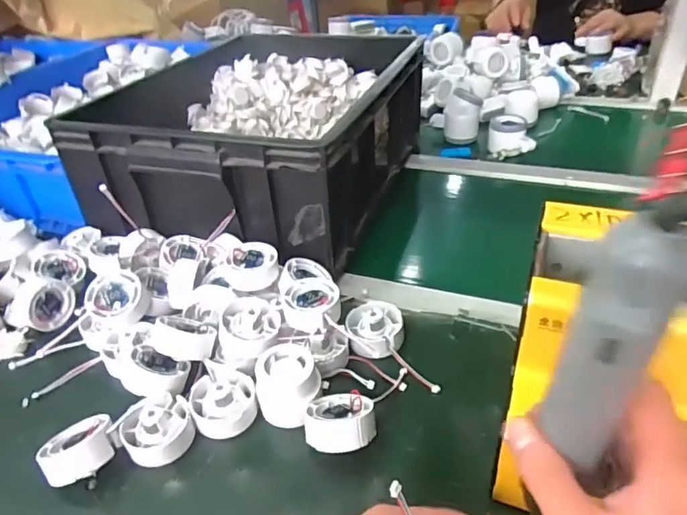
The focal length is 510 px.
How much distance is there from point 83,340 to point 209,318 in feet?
0.455

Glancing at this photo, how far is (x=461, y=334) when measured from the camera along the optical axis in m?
0.491

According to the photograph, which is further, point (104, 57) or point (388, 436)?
point (104, 57)

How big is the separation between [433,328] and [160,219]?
341 millimetres

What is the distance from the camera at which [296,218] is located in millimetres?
547

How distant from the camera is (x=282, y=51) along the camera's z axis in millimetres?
896

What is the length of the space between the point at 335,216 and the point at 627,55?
2.880 ft

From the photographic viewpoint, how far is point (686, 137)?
3.062 ft

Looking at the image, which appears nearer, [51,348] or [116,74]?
[51,348]

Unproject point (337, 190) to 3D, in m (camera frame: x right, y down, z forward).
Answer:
(-0.006, -0.070, 0.533)

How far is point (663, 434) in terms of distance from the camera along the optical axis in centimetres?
22.3

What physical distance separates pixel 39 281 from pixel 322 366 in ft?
1.085

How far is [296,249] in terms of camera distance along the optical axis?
0.564 meters

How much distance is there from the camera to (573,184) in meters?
0.738

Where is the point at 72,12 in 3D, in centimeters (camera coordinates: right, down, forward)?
(-61.9, -55.9, 116.6)

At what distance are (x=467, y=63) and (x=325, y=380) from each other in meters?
0.796

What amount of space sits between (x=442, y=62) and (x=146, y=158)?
73.1 cm

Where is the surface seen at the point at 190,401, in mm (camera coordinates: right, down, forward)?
(-129, 121, 430)

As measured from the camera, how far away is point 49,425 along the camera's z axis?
0.461 meters

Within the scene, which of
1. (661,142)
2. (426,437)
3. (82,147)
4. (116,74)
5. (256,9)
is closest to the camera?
(426,437)

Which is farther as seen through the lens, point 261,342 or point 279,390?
point 261,342

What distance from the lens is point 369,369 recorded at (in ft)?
1.509

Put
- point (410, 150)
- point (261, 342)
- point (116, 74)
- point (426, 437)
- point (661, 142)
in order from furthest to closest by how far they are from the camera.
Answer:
point (116, 74)
point (661, 142)
point (410, 150)
point (261, 342)
point (426, 437)
